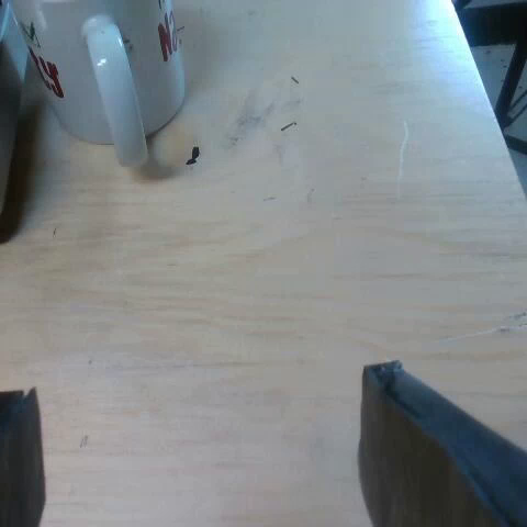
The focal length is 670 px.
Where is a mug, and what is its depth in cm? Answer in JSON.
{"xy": [105, 55], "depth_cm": 30.5}
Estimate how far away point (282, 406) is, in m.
0.287
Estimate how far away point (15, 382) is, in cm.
31.0
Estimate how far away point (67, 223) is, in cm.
35.9
